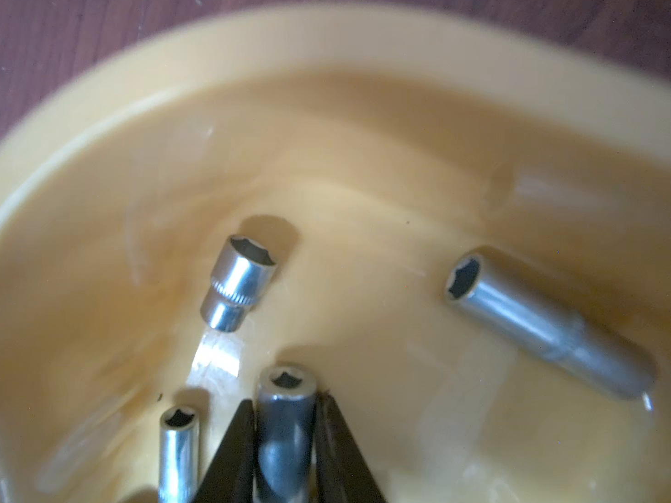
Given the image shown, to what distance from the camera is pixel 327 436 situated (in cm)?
7.9

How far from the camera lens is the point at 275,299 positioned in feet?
0.302

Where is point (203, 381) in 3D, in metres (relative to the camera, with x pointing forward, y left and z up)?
(0.094, 0.043, -0.038)

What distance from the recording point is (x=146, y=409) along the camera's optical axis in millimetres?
93

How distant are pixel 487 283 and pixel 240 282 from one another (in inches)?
2.52

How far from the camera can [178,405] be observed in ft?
0.308

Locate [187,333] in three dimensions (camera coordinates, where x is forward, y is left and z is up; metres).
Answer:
(0.091, 0.047, -0.024)

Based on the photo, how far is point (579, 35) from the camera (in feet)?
0.296

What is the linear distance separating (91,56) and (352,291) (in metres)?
0.101

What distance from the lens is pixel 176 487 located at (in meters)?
0.091

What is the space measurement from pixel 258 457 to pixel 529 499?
0.084 m

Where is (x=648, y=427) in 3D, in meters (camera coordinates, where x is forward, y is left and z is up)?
(0.101, -0.086, -0.046)

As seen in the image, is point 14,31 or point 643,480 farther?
point 643,480

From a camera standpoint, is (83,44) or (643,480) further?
(643,480)

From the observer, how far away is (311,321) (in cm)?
9.4

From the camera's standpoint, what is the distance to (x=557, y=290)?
0.094 metres

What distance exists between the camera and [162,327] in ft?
0.291

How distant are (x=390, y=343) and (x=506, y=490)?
0.056 metres

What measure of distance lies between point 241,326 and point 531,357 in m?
0.086
